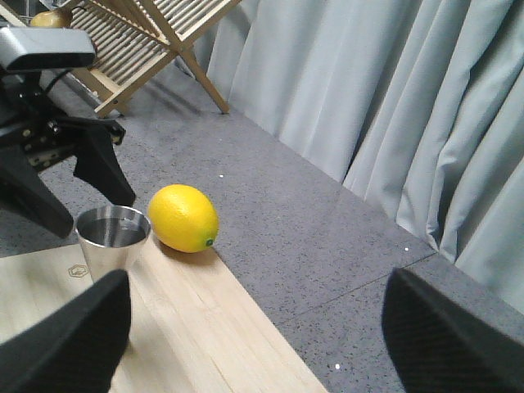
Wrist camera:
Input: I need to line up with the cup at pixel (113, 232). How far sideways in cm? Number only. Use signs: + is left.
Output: 9.4
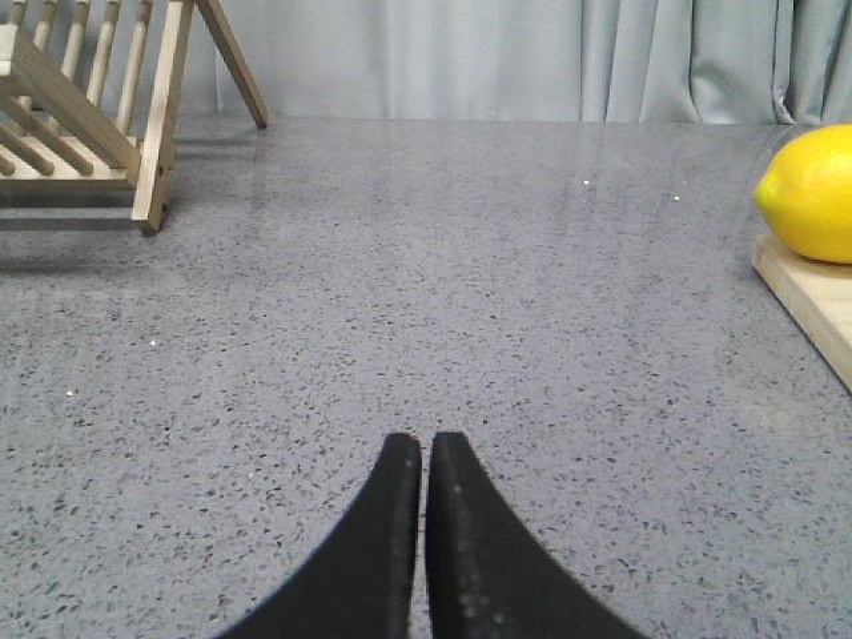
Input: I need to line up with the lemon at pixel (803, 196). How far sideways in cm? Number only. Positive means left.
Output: -17.1
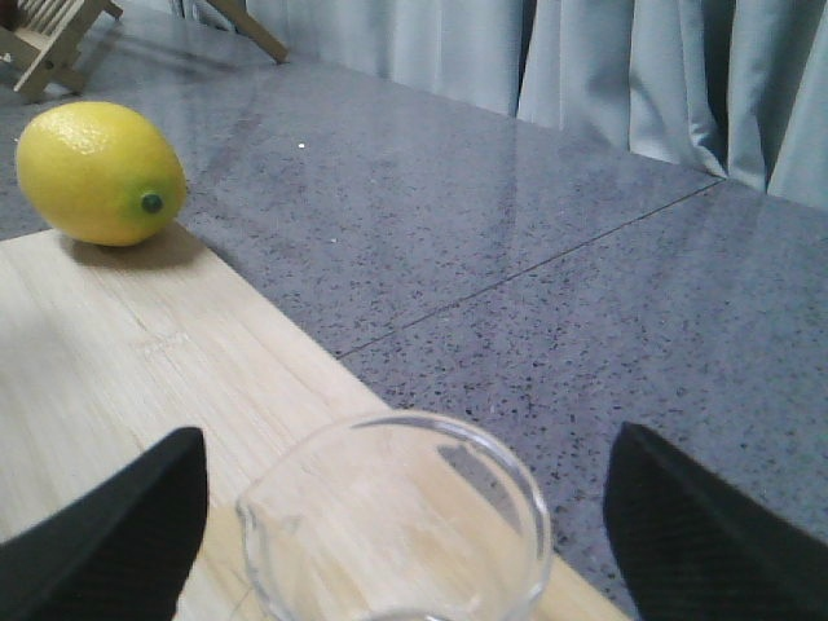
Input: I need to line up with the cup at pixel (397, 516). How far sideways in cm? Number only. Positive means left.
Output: 0.6
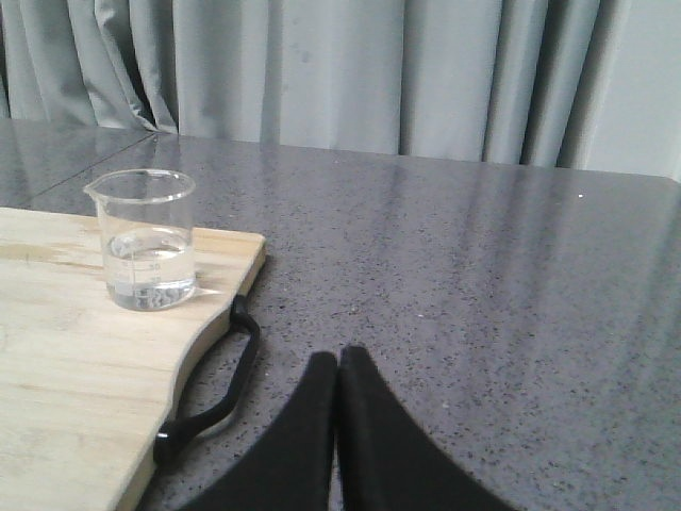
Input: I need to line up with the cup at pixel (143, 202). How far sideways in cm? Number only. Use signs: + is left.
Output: 9.1
